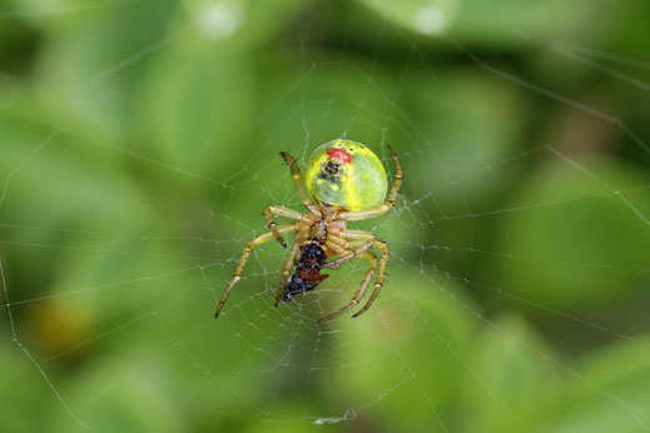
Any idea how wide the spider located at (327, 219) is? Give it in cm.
1.1
